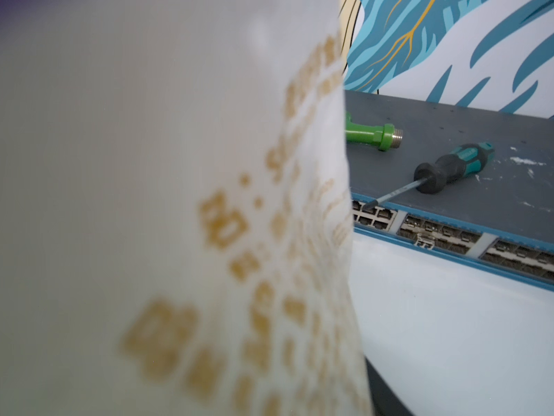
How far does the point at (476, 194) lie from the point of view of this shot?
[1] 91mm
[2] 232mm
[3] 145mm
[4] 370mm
[2] 232mm
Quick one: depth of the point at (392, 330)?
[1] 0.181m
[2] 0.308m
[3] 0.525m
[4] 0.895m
[1] 0.181m
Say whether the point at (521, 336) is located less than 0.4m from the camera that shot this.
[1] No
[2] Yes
[2] Yes
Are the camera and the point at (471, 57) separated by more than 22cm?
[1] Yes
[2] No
[1] Yes
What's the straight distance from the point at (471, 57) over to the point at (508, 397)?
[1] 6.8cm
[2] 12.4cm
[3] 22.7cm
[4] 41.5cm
[4] 41.5cm
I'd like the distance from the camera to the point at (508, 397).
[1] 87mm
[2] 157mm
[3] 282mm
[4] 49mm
[2] 157mm
